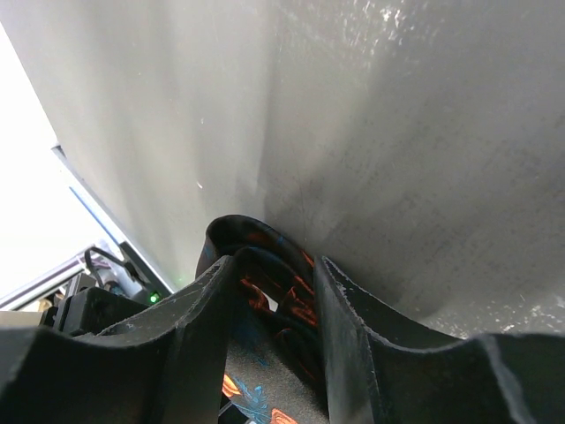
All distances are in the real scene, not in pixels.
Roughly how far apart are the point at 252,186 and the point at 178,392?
0.102 meters

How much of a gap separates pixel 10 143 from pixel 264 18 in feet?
1.863

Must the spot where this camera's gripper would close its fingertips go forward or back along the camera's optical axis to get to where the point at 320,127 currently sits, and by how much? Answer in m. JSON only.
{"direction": "back", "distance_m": 0.041}

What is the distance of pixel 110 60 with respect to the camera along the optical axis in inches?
7.69

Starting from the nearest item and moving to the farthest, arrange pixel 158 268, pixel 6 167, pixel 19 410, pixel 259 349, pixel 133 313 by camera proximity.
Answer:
pixel 19 410 < pixel 259 349 < pixel 133 313 < pixel 158 268 < pixel 6 167

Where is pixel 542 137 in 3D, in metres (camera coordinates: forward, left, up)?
(0.067, -0.051, 0.015)

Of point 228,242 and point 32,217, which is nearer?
point 228,242

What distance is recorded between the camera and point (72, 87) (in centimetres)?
27.6

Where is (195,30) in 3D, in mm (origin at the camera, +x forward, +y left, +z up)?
(125, 32, 67)

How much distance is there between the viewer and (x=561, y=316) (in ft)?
0.274

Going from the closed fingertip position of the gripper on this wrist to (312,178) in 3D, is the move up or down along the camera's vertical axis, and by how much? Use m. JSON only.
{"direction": "up", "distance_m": 0.033}

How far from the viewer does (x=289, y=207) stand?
0.144 m

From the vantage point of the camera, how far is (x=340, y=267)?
14.1cm

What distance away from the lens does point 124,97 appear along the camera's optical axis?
0.209m

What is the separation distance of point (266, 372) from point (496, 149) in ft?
0.365

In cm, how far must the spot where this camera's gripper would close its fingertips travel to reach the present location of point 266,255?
1.1

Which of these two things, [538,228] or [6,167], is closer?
[538,228]

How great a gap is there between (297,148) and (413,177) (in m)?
0.043

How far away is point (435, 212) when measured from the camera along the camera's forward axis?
0.308 ft

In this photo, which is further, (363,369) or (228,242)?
(228,242)

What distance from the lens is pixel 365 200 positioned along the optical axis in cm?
11.1

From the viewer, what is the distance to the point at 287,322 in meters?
0.150

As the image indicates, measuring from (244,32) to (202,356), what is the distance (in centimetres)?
9.6

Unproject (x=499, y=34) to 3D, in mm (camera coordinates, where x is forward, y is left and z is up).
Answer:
(63, -40, 33)

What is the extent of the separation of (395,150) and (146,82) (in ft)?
0.463

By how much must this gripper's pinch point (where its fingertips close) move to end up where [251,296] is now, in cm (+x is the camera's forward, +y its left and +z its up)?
(0.4, 1.0, -1.6)

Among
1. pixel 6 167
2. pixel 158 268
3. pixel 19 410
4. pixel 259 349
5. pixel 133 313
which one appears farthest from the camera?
pixel 6 167
